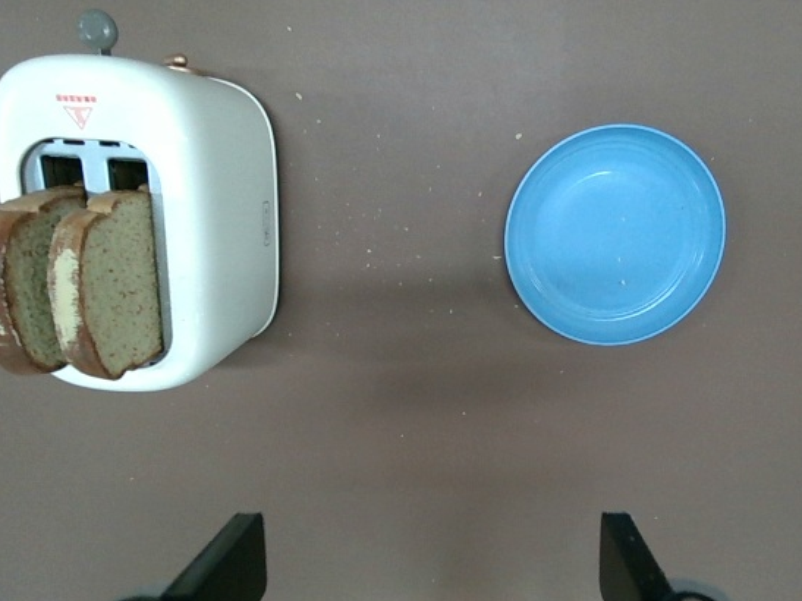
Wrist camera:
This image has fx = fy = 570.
how wide would u say the blue plate located at x=613, y=235 is
No need to be exact.
201mm
Which object has the greater depth, the white toaster located at x=210, y=201 or the blue plate located at x=613, y=235?
the blue plate
I'd like to know the distance between the blue plate located at x=613, y=235 and the white toaster located at x=210, y=201. No need to be exact.
338mm
